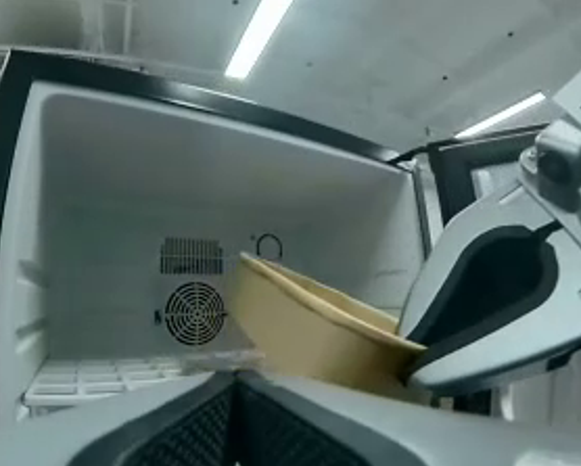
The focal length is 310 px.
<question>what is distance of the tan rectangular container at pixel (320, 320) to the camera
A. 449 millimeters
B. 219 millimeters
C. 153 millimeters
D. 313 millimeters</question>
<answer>C</answer>
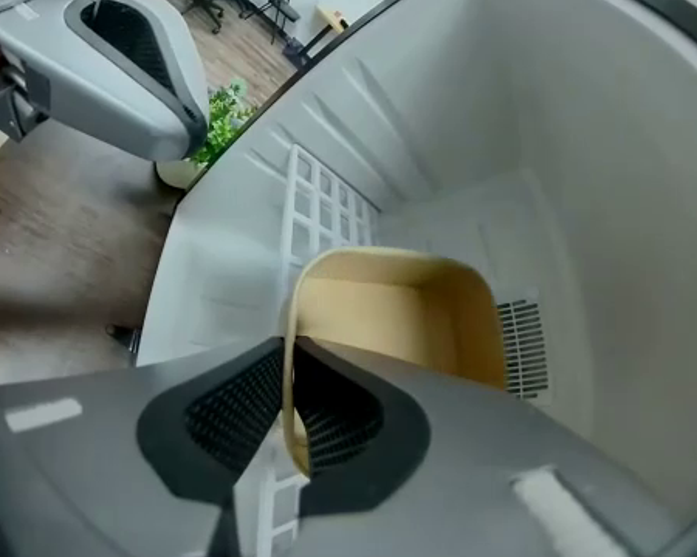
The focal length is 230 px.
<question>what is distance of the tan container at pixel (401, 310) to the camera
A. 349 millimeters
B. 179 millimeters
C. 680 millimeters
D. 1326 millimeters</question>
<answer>B</answer>
